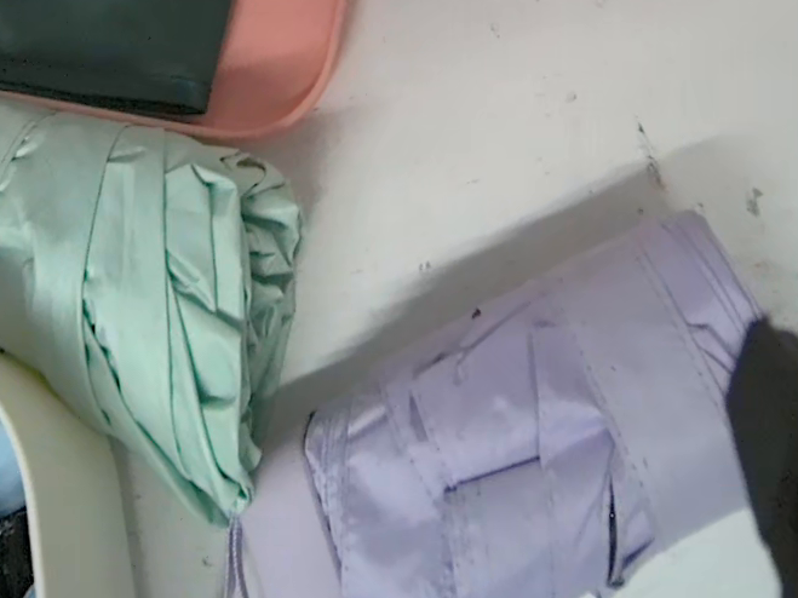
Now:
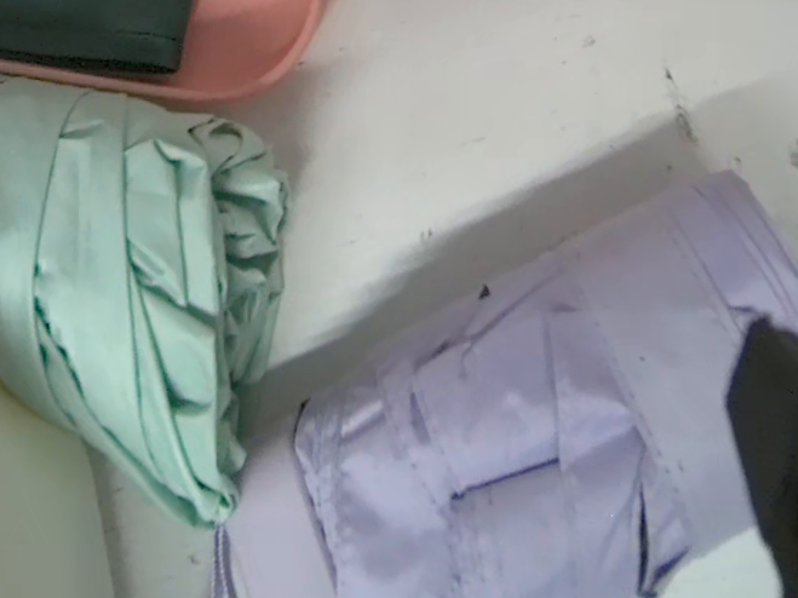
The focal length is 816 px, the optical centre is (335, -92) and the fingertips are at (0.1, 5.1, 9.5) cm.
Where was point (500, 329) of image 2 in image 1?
[490, 342]
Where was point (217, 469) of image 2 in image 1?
[238, 461]
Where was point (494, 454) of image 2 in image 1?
[483, 451]
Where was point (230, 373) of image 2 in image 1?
[251, 378]
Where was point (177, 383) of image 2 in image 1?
[206, 380]
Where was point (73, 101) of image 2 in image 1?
[117, 131]
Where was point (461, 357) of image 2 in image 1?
[456, 365]
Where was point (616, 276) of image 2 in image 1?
[591, 297]
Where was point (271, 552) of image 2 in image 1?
[280, 545]
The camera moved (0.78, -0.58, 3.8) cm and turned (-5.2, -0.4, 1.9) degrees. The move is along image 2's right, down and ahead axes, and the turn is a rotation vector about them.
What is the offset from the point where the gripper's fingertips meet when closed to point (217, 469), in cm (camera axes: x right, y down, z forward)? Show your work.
In image 1: (238, 461)
Lens distortion: small
With the camera's turn undone = (238, 461) rotated by (5.2, 0.4, -1.9) degrees = (265, 361)
Shift in y = 361 − 469 = -108 px
Pixels from centre = 361 − (-92) = 453 px
Depth = (focal length × move down − pixels from centre × move ahead) ÷ shift = (816 × (-0.58) − 453 × 3.8) ÷ (-108) = (-473.28 − 1721.4) ÷ (-108) = -2194.68 ÷ (-108) = 20.3 cm
Right of the camera ≈ -3.0 cm
Down from the camera ≈ 13.1 cm
From the fingertips = (right, down, depth) − fingertips = (-3.0, 13.1, 20.3) − (0.1, 5.1, 9.5) = (-3.1, 8.0, 10.8) cm
Between the fingers? no
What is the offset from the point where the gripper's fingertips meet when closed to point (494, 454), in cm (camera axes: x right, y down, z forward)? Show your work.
In image 1: (483, 451)
Lens distortion: small
With the camera's turn undone = (483, 451) rotated by (5.2, 0.4, -1.9) degrees = (497, 346)
Shift in y = 346 − 454 = -108 px
Pixels from centre = 346 − (-92) = 438 px
Depth = (focal length × move down − pixels from centre × move ahead) ÷ shift = (816 × (-0.58) − 438 × 3.8) ÷ (-108) = (-473.28 − 1664.4) ÷ (-108) = -2137.68 ÷ (-108) = 19.8 cm
Right of the camera ≈ 3.8 cm
Down from the camera ≈ 12.4 cm
From the fingertips = (right, down, depth) − fingertips = (3.8, 12.4, 19.8) − (0.1, 5.1, 9.5) = (3.7, 7.3, 10.3) cm
Between the fingers? no
